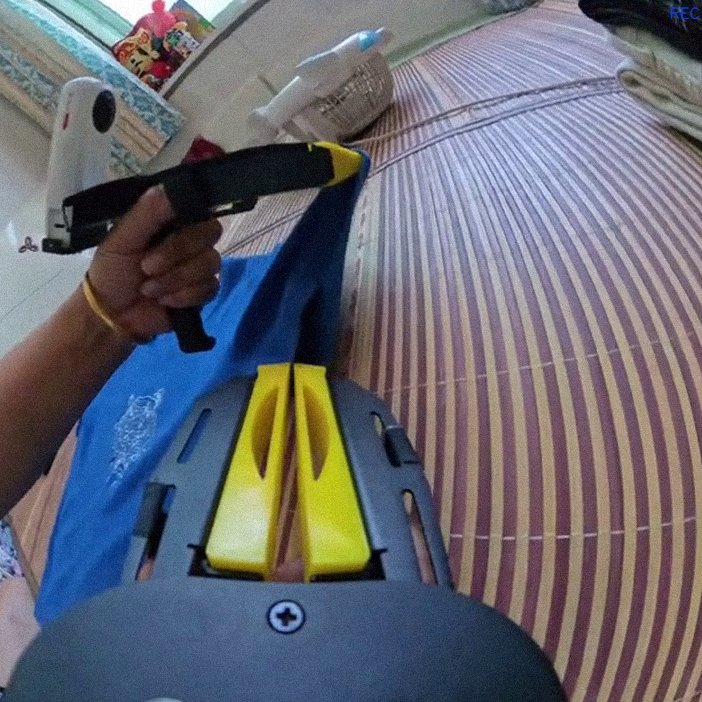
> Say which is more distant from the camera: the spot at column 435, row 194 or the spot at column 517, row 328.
The spot at column 435, row 194.
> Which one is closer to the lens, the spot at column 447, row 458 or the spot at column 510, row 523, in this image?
The spot at column 510, row 523.
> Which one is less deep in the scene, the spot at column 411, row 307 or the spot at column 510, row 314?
The spot at column 510, row 314.
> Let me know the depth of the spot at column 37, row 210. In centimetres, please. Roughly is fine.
152 centimetres.
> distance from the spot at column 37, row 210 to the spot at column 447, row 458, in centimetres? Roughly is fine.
295 centimetres.
